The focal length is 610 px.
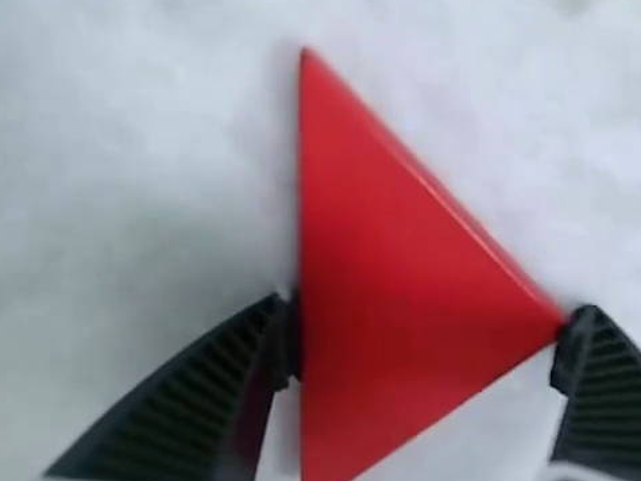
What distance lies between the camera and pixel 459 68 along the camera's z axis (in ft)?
0.308

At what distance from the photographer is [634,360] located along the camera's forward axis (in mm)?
100

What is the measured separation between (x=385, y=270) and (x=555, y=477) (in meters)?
0.042

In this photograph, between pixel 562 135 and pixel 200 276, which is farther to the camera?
pixel 200 276

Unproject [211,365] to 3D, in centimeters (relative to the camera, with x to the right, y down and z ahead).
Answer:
(-1.8, 2.1, 10.2)

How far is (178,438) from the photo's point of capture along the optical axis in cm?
8.9

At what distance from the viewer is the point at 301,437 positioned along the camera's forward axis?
0.129m

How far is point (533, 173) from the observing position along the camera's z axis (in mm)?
102

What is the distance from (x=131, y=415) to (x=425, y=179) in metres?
0.058

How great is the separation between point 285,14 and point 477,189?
0.043 meters

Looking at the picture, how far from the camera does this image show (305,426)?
127mm

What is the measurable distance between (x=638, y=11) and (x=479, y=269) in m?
0.046

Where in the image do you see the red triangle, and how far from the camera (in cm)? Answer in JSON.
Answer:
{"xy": [397, 300], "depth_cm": 11.0}

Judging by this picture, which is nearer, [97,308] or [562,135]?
[562,135]

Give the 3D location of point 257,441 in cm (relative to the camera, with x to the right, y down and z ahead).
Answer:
(-1.1, 3.3, 10.5)

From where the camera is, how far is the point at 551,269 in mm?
110

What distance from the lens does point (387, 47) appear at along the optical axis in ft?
0.306

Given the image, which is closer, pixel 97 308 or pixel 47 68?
pixel 47 68
